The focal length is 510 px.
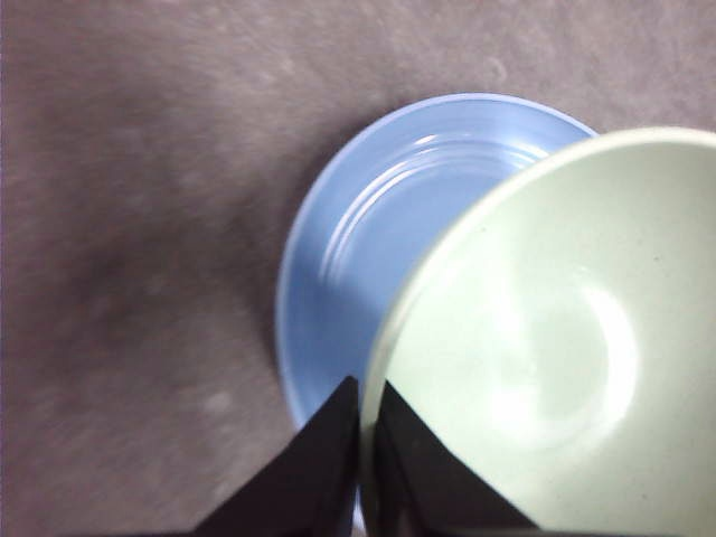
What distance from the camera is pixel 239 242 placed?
21.4cm

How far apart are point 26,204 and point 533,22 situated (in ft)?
0.88

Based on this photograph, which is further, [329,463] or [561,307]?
[561,307]

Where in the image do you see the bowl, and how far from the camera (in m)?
[548, 348], 0.158 m

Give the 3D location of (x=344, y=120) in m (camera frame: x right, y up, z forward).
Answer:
(-0.011, 0.071, 0.240)

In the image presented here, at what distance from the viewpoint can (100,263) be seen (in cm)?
19.6

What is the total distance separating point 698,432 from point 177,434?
6.86 inches

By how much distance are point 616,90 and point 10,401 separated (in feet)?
1.08

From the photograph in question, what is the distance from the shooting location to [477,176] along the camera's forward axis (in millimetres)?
247

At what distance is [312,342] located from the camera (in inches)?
7.79

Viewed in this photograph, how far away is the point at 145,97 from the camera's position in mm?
216

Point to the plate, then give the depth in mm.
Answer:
[369, 247], 224 mm

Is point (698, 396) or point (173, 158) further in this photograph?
point (173, 158)

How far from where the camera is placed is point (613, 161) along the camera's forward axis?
0.12 meters

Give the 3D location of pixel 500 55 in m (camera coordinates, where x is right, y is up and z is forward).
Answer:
(0.072, 0.115, 0.275)

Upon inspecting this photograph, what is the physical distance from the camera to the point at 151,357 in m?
0.20

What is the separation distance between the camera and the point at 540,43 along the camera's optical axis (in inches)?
11.22

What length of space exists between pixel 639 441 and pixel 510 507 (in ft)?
0.35

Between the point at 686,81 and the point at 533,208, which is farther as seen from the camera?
the point at 686,81
